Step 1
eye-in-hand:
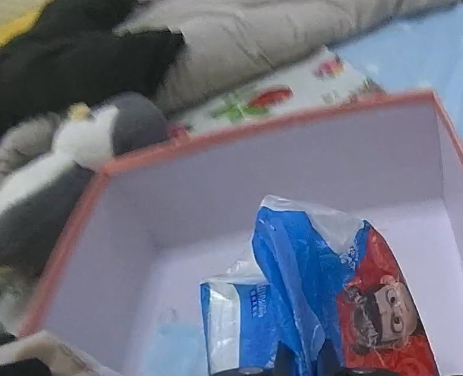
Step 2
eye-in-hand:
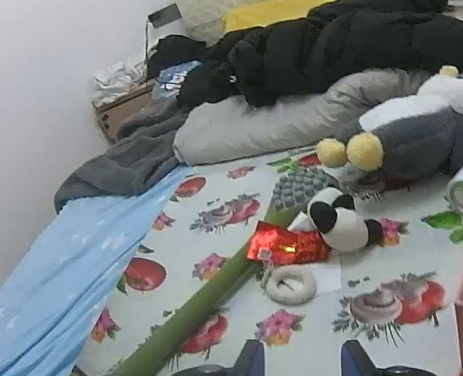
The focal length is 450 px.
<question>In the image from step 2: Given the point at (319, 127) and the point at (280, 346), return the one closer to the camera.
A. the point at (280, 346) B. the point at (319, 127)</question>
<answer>A. the point at (280, 346)</answer>
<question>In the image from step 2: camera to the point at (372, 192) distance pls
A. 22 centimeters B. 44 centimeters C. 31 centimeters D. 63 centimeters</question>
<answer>D. 63 centimeters</answer>
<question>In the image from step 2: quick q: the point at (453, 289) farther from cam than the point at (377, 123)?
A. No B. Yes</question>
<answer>A. No</answer>
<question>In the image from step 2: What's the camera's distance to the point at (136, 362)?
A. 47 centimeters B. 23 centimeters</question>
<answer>A. 47 centimeters</answer>
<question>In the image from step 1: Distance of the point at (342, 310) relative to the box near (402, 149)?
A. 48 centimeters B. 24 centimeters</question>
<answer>B. 24 centimeters</answer>
